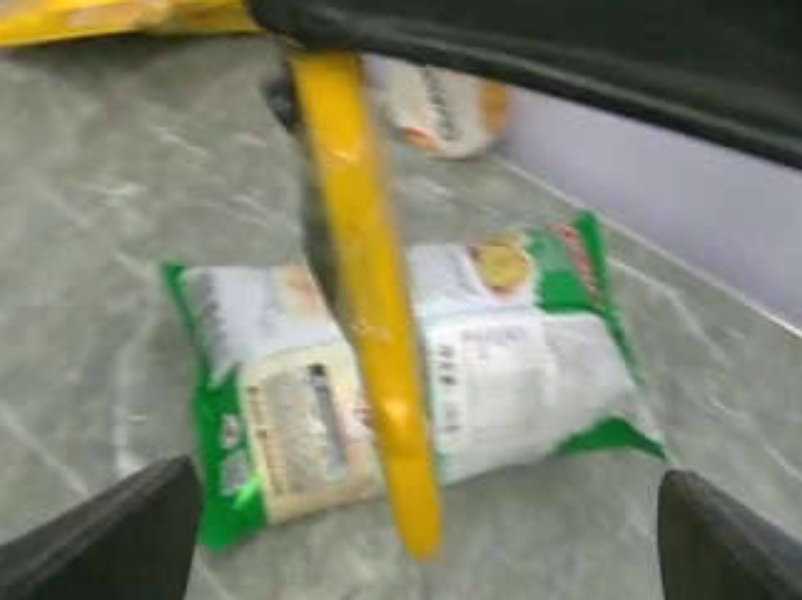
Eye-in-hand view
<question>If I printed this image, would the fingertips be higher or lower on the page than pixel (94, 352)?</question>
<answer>lower</answer>
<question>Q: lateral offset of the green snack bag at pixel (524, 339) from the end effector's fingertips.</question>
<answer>right: 0.036m</answer>
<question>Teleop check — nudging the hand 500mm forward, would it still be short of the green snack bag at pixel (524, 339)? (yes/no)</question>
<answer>no</answer>
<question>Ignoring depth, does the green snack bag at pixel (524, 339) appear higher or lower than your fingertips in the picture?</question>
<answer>higher</answer>
